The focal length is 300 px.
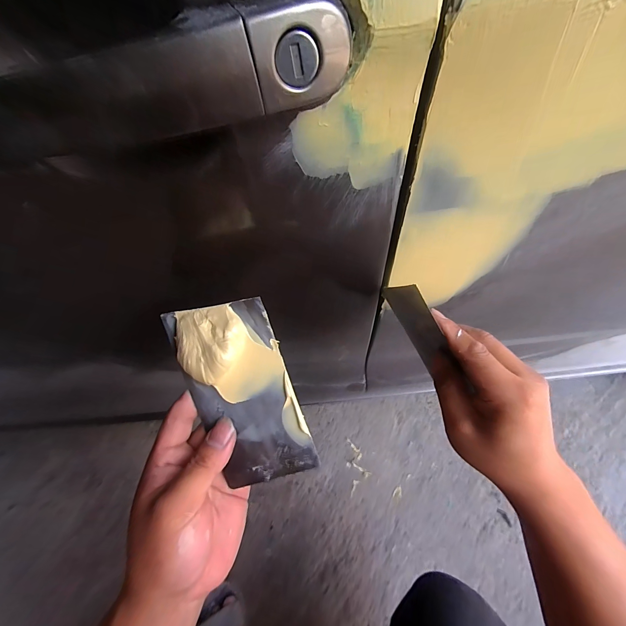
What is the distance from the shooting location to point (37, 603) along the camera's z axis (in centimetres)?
67.6

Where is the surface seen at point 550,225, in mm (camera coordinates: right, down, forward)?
(176, -65, 224)

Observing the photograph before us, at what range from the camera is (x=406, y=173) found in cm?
18.7

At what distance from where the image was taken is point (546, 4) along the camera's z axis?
0.124 metres

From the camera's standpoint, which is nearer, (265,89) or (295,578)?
(265,89)

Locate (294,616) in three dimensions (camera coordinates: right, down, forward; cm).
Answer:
(-3.8, 61.6, 61.2)

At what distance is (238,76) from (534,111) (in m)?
0.152

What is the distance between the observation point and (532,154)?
0.583ft

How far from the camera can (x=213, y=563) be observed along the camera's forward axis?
20.2cm

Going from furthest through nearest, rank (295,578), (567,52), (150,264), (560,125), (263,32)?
(295,578) > (150,264) > (560,125) > (567,52) > (263,32)

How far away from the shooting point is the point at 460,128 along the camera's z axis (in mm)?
165

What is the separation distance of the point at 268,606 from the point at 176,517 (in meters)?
0.657

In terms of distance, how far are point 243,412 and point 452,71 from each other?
0.233 m

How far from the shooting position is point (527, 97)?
0.504ft

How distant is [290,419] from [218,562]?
4.15 inches

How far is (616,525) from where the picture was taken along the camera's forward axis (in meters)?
0.665

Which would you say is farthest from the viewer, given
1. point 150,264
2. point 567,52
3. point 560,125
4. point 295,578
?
point 295,578

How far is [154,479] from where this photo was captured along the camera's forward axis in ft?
0.658

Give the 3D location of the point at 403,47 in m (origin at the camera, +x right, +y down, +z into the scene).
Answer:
(0.040, -0.118, 0.134)

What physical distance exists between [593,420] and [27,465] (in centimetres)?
152.6

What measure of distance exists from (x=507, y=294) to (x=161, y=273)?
0.527 m

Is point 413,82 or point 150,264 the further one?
point 150,264

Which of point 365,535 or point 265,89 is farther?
point 365,535
